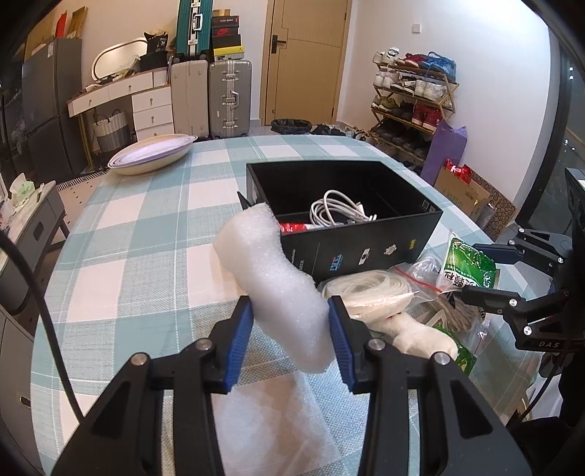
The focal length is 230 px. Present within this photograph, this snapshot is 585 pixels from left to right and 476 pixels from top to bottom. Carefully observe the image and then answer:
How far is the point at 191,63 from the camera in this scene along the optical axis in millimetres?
1168

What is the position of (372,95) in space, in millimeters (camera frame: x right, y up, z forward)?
(812, 1489, 1791)

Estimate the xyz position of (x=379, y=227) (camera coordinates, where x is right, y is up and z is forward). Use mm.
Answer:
(70, 13, 169)

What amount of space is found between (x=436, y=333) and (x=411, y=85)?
1.67 meters

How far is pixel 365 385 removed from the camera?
0.205ft

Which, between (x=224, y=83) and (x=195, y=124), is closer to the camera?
(x=224, y=83)

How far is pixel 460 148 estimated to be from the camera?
42.19 inches

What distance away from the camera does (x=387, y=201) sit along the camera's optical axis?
26.9 centimetres

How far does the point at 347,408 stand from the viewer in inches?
4.88

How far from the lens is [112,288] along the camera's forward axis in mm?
171

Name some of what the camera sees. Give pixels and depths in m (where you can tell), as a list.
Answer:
- coiled white cable (340, 208)
- black box (366, 253): 0.186 m

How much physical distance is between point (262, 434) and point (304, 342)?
0.267 feet

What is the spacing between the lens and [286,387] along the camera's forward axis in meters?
0.14

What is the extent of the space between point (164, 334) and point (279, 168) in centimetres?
19.6

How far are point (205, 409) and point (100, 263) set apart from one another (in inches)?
9.59

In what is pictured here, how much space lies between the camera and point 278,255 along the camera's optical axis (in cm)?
11.0

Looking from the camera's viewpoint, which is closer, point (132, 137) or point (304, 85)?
point (132, 137)

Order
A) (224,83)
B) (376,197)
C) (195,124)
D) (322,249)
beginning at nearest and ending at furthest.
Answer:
1. (322,249)
2. (376,197)
3. (224,83)
4. (195,124)
